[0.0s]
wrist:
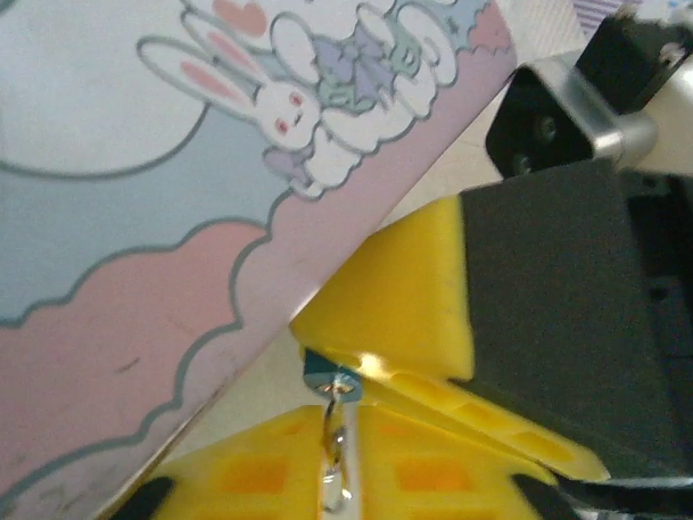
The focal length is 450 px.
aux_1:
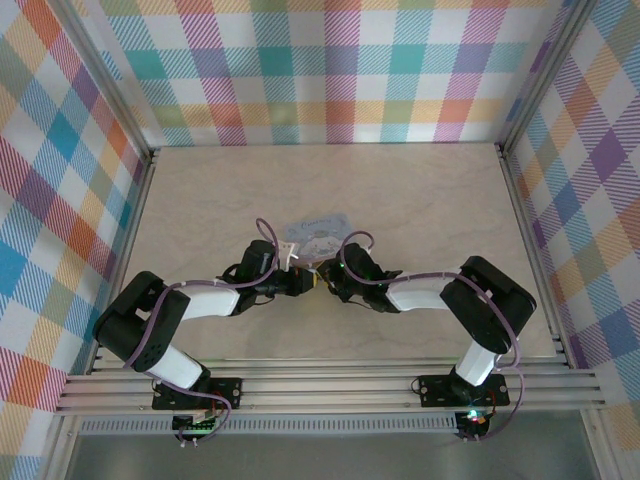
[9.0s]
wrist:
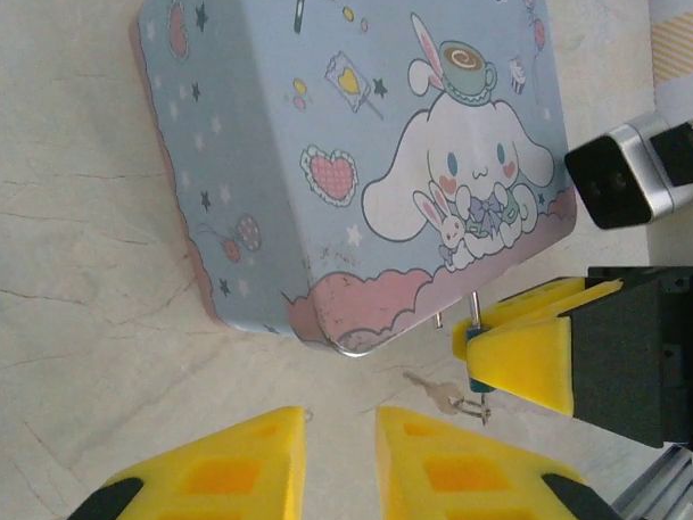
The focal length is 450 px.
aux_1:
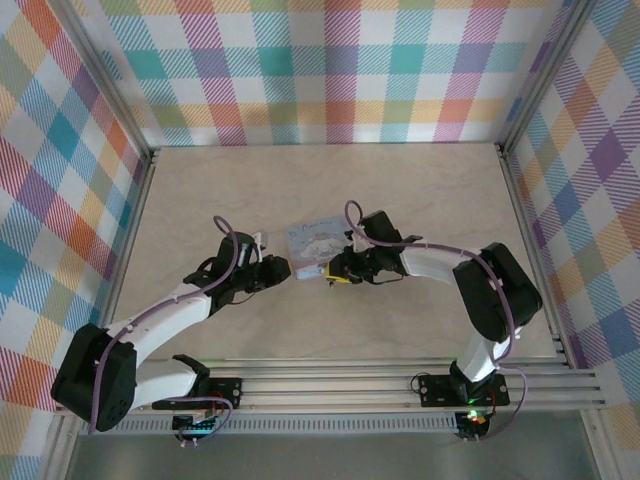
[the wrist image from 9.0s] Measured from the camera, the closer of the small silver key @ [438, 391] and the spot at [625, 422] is the spot at [625, 422].
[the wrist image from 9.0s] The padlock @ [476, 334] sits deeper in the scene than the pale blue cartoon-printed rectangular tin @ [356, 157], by 5.5 cm.
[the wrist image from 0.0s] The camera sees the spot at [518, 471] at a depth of 6.5 cm.
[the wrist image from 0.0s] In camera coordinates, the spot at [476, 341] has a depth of 6.9 cm.
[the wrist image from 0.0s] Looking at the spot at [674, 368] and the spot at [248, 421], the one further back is the spot at [248, 421].
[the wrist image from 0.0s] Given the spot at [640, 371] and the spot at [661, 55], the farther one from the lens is the spot at [661, 55].
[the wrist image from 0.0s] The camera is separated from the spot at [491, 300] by 7.2 cm.
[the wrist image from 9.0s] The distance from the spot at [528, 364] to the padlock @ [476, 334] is 2.7 cm.
